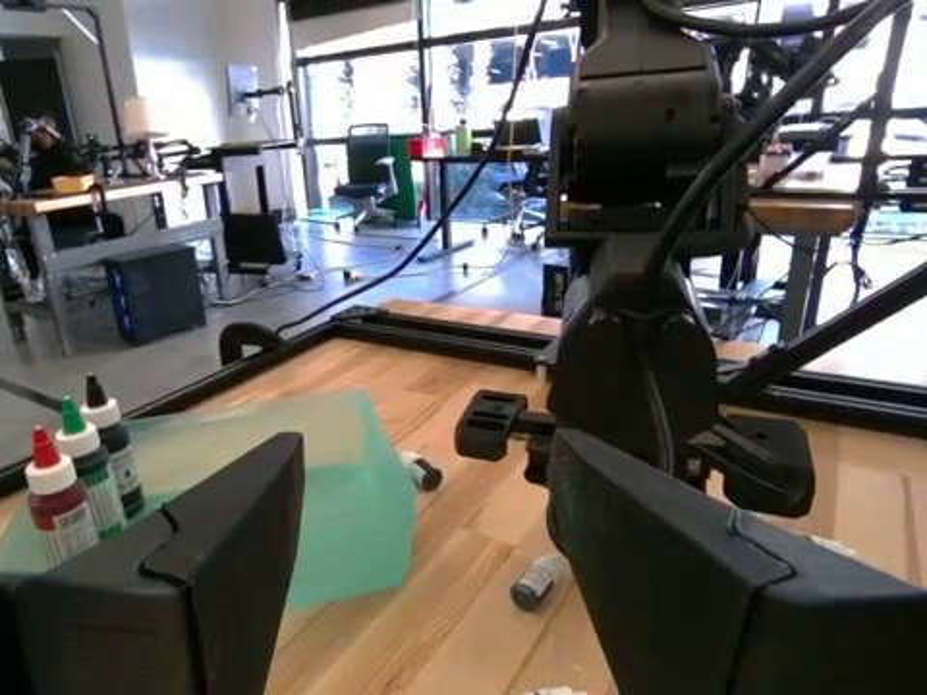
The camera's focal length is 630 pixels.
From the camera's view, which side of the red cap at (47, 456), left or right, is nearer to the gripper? Right
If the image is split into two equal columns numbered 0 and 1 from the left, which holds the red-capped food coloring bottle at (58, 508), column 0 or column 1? Column 0
